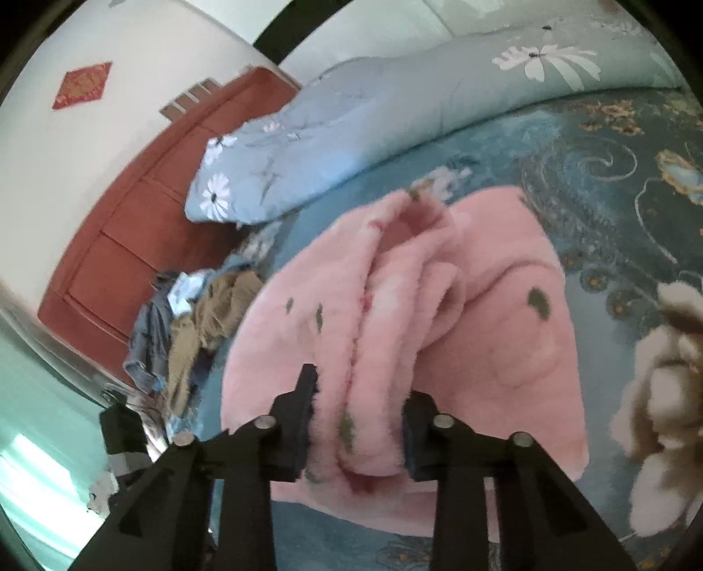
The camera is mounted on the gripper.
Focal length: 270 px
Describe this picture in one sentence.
A black two-jawed gripper is at a folded, fuzzy pink garment on a bed with a blue patterned sheet, with a floral pillow, a reddish wooden headboard and other clothes behind it.

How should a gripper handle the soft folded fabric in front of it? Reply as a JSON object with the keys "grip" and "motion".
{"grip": "Pinch a raised fold gently but firmly between the jaws", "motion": "Lift slowly so the fabric does not slip or snag"}

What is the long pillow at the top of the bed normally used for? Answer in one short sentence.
It is used to support the head while someone lies in bed.

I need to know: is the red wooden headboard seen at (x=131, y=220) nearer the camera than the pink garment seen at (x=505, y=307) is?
No

